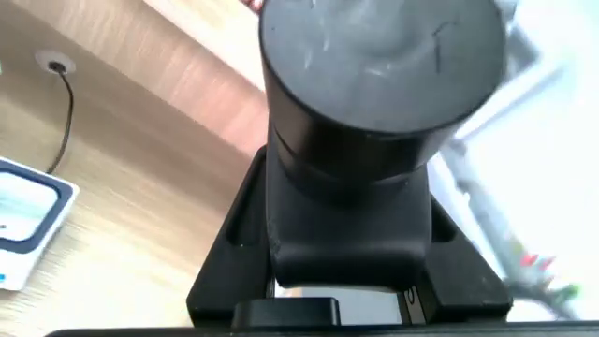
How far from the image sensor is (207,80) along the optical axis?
631mm

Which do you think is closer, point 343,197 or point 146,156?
point 343,197

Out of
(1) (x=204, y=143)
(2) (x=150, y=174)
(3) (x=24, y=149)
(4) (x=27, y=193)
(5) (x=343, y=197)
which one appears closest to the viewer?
(5) (x=343, y=197)

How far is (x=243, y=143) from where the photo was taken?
29.04 inches

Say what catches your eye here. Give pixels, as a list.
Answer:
- dark canister [375, 84]

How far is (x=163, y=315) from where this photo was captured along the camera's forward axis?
0.428 m

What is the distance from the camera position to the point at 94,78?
1.869 ft

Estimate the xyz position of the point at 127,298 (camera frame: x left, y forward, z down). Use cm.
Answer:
(23.3, 41.0, 17.7)

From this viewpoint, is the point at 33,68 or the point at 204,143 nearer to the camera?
the point at 33,68

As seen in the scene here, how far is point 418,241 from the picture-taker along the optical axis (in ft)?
0.229

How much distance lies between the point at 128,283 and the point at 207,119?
38.7 centimetres

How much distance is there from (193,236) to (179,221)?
36mm

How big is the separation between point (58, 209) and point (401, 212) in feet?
1.364

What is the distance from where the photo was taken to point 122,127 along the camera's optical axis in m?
0.552

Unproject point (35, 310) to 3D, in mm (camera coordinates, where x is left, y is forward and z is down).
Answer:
(298, 340, 161)

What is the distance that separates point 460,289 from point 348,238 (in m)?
0.031

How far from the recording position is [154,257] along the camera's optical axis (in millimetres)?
465

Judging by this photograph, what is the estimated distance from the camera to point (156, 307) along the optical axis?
0.427 metres
